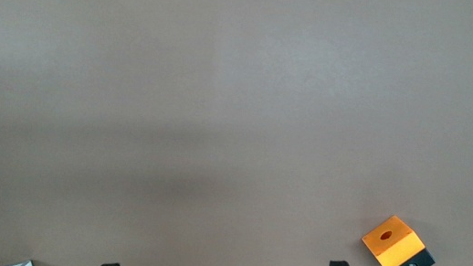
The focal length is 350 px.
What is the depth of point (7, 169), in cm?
60.1
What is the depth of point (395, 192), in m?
0.60
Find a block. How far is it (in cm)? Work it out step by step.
Location: (394, 242)
Edge pixels: (380, 263), (417, 236)
Size in pixels = √((417 − 380)² + (263 − 236)²) = 46 px
True size ≈ 7.0 cm
Depth = focal length × true size / size in pixels = 350 × 7.0 / 46 = 53.3 cm
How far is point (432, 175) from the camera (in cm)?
59.9
